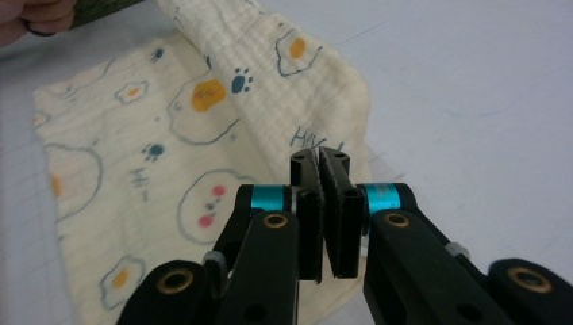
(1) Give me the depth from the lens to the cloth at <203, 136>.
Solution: The z-distance from the camera to the cloth at <203, 136> is 22.2 centimetres.
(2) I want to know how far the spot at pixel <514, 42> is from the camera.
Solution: The depth of the spot at pixel <514, 42> is 24.1 centimetres.
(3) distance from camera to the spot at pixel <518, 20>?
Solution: Measured from the camera, the spot at pixel <518, 20> is 25.6 centimetres away.
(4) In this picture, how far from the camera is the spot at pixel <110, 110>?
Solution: The spot at pixel <110, 110> appears at a camera distance of 25.0 centimetres.
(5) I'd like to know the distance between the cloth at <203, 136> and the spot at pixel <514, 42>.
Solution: The distance separating the cloth at <203, 136> and the spot at pixel <514, 42> is roughly 26.4 centimetres.
